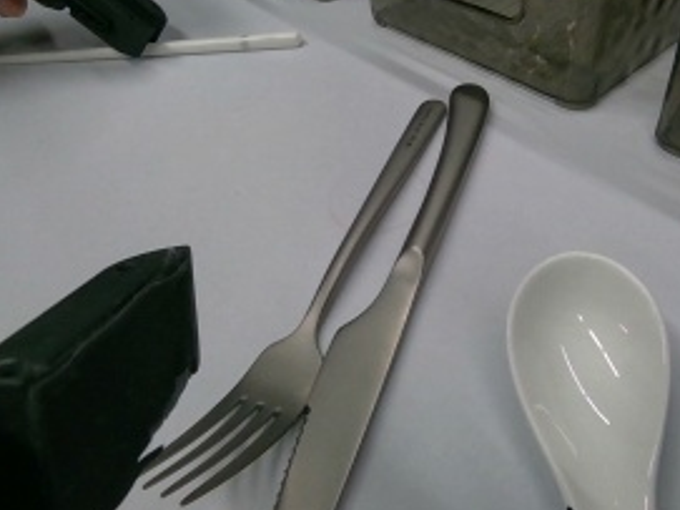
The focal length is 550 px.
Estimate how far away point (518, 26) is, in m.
0.235
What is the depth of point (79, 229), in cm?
22.4
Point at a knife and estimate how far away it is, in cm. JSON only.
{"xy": [360, 358], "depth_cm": 16.5}
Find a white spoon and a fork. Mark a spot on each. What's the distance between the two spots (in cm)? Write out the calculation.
White spoon: at (588, 340), depth ≈ 14.6 cm
Fork: at (259, 410), depth ≈ 15.5 cm
Offset across the image ≈ 9.3 cm
Depth offset = 15.5 − 14.6 = 0.9 cm
Straight-line distance = √(offset across the image² + depth offset²) = √(9.3² + 0.9²) = 9.3 cm
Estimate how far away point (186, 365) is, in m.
0.088
